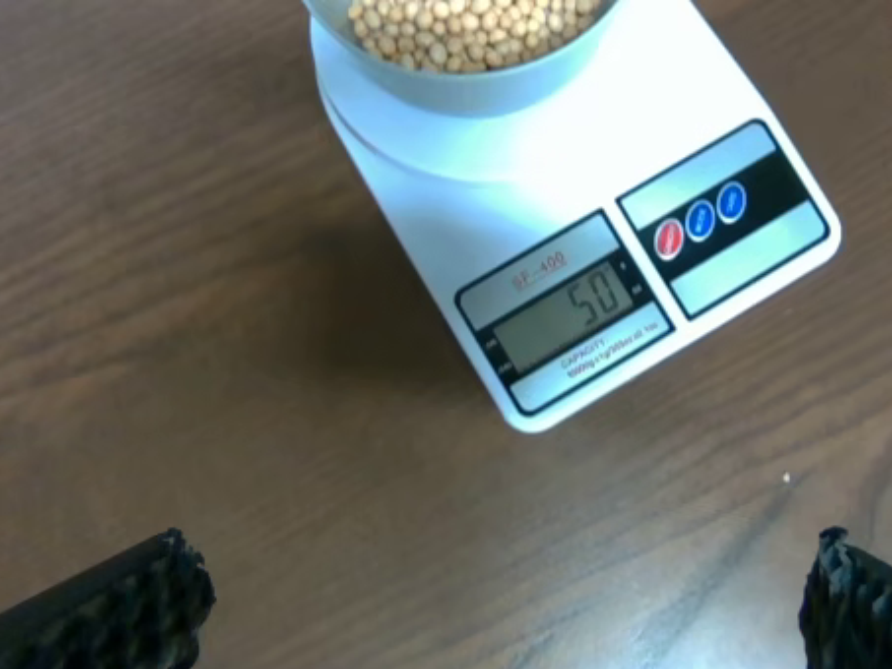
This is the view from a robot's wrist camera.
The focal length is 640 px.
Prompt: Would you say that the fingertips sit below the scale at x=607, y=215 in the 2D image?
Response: Yep.

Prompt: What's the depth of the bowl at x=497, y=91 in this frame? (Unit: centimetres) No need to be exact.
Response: I'd say 21 cm.

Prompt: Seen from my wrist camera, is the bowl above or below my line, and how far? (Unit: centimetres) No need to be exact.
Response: 6 cm up in the tool frame.

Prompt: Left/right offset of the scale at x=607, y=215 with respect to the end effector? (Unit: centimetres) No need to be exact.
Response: Just about 4 cm to the right.

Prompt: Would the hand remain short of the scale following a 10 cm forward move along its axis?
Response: Yep

